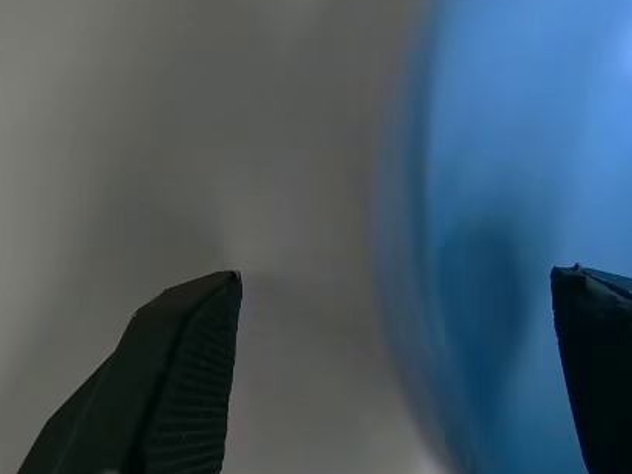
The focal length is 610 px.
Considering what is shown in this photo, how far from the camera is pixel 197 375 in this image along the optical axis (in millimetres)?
78

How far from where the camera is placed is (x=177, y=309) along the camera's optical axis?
8.0cm

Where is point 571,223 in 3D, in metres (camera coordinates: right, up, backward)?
(0.050, 0.003, -0.116)

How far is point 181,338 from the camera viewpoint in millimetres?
74

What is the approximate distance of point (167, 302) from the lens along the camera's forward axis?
0.082 metres

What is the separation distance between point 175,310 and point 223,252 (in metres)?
0.035

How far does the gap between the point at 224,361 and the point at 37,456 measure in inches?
1.31

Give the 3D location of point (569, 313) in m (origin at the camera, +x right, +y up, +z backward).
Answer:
(0.040, -0.012, -0.093)

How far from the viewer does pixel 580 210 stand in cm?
11.8

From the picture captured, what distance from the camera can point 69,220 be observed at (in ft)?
0.372

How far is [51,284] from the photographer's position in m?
0.110

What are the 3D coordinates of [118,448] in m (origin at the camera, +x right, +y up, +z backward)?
(-0.020, -0.021, -0.061)

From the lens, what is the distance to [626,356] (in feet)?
0.243

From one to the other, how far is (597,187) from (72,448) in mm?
105

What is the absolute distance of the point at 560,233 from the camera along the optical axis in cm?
11.5
